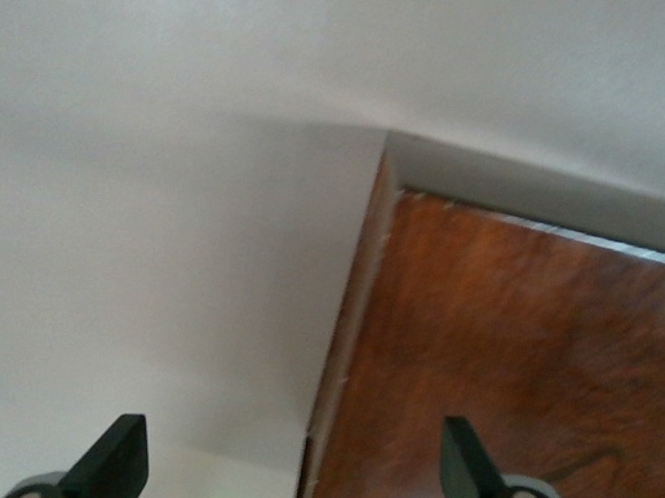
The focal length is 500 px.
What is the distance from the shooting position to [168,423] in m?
0.572

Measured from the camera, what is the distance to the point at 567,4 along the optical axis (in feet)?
1.287

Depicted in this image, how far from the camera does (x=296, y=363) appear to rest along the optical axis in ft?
1.731

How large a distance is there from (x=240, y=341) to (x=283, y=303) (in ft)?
0.216

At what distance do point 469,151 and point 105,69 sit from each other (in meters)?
0.328

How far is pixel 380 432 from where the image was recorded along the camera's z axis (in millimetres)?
291

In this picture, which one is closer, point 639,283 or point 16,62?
point 639,283

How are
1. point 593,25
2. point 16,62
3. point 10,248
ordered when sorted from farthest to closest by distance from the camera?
point 10,248, point 16,62, point 593,25

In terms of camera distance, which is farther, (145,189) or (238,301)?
(238,301)

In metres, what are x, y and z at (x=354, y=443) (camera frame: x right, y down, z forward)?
(0.013, 0.115, 0.295)

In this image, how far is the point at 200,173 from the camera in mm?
464

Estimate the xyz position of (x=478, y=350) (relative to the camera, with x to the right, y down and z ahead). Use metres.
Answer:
(0.078, 0.054, 0.267)

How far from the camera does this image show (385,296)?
0.854ft

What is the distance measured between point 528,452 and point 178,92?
389mm

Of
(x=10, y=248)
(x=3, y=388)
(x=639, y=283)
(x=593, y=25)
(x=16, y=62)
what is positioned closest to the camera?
(x=639, y=283)

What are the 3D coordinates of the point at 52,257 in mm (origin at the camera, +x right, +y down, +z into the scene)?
(-289, 9, 508)

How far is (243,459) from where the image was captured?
581 mm

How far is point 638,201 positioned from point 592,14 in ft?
0.528

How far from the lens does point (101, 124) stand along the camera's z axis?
0.456 meters

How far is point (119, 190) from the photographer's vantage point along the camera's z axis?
0.477m

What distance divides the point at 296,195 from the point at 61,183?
0.231 metres

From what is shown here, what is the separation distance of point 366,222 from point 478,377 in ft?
0.668
